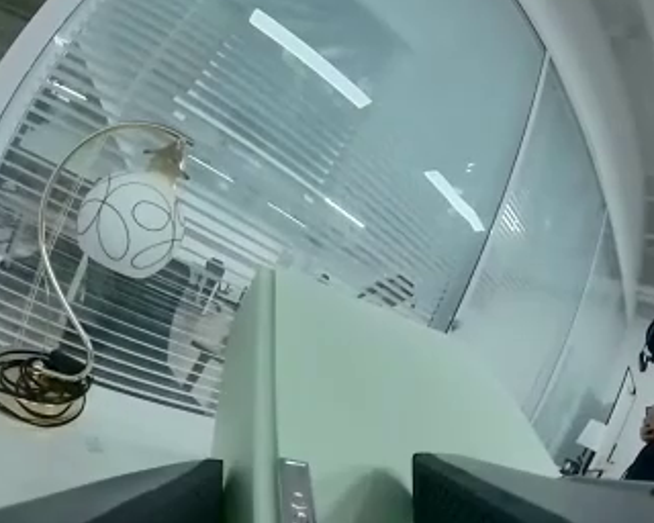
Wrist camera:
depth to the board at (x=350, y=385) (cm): 10.5
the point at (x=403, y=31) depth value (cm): 65.6
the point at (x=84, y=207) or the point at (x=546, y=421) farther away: point at (x=546, y=421)
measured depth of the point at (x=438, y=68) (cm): 71.7
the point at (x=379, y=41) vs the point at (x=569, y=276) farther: point at (x=569, y=276)
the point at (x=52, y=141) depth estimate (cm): 36.2
